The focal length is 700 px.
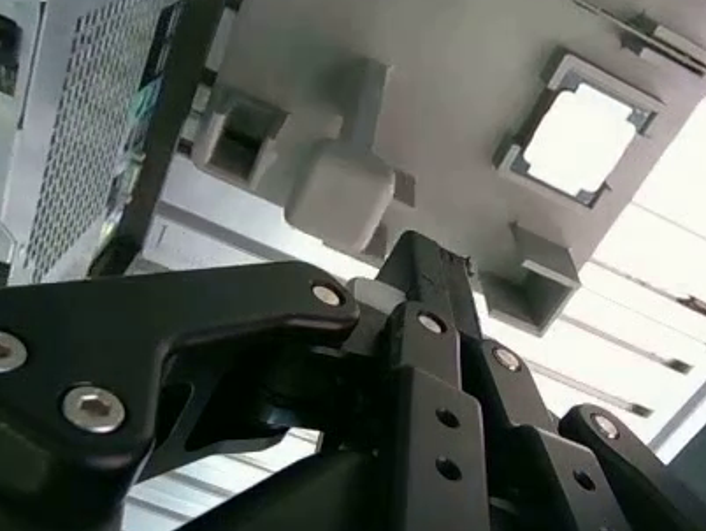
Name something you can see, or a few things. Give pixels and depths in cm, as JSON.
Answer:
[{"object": "cpu", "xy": [585, 143], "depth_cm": 33.3}]

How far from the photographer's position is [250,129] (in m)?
0.343

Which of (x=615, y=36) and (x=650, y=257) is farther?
(x=650, y=257)

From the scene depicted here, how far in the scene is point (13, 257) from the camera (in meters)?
0.231

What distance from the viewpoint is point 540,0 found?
319 mm

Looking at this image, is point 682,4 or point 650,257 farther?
point 650,257

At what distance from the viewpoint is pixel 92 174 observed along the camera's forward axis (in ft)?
0.942

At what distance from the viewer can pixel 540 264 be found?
34.1 centimetres

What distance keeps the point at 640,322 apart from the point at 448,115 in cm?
17.2

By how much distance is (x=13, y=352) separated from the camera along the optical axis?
7.3 cm

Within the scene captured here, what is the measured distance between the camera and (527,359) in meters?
0.420

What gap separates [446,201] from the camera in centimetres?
36.8

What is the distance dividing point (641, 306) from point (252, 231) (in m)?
0.228

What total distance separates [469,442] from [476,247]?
0.298m

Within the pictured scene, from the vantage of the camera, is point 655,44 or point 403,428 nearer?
point 403,428

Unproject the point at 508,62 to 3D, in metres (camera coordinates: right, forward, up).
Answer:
(0.074, 0.333, 0.096)

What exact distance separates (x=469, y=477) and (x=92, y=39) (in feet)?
0.640

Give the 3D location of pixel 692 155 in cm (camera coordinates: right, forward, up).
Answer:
(17.4, 35.2, 5.6)
